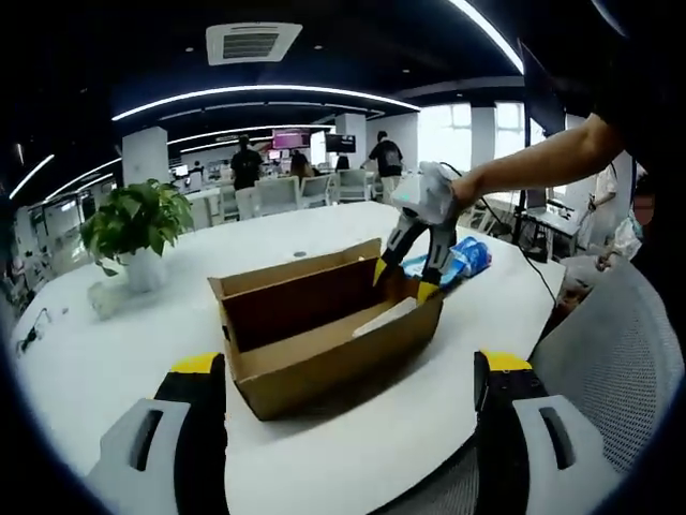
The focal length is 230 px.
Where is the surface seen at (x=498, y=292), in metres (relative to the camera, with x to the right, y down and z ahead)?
(0.340, 0.086, 0.438)

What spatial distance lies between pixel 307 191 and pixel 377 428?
267.0 centimetres

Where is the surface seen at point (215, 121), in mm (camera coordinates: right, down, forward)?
(-3762, -3693, 4670)

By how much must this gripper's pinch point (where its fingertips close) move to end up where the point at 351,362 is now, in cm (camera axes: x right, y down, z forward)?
(0.2, 7.0, 11.2)

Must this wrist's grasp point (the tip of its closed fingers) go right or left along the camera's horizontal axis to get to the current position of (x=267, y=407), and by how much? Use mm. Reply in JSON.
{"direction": "left", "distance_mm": 89}

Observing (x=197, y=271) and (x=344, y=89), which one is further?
(x=344, y=89)

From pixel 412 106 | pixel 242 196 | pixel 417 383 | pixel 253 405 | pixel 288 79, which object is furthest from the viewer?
pixel 412 106

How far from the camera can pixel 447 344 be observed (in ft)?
1.042

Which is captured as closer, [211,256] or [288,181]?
[211,256]

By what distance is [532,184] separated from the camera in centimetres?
25.4

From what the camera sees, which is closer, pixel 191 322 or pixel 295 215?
pixel 191 322

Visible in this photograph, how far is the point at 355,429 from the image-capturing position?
200 mm

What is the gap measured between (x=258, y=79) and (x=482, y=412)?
491.4 cm

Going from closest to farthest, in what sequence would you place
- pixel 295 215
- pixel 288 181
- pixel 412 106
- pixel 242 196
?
pixel 295 215, pixel 288 181, pixel 242 196, pixel 412 106

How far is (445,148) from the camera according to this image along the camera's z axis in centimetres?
482.5

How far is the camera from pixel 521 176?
0.258m

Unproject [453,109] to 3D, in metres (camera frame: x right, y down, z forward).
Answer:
(2.508, -3.535, 4.302)

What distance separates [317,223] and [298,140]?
9.418ft

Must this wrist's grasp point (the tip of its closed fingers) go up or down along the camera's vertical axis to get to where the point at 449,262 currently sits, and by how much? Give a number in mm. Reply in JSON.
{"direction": "up", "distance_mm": 40}

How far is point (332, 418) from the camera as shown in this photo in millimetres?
213

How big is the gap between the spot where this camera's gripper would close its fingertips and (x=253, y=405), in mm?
157

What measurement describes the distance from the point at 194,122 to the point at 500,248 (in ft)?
22.227

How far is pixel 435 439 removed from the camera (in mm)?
177

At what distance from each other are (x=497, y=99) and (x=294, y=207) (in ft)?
15.775

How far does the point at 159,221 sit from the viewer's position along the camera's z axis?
1.378 feet

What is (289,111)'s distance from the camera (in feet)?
17.504

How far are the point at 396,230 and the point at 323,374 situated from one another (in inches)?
9.43
